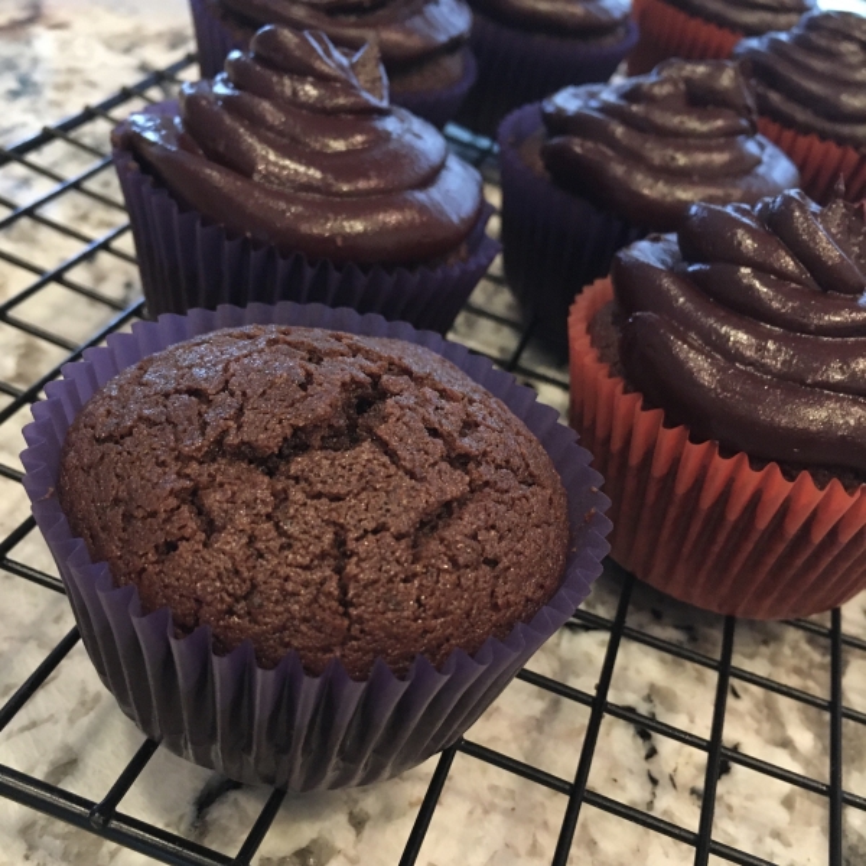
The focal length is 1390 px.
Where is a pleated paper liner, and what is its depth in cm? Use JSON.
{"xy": [286, 697], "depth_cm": 16.2}
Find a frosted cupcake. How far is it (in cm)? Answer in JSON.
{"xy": [300, 189], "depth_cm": 21.9}
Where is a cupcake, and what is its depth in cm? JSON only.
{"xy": [309, 537], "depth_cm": 16.6}
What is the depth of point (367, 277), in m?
0.221
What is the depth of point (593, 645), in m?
0.214
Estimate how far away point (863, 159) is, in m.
0.290
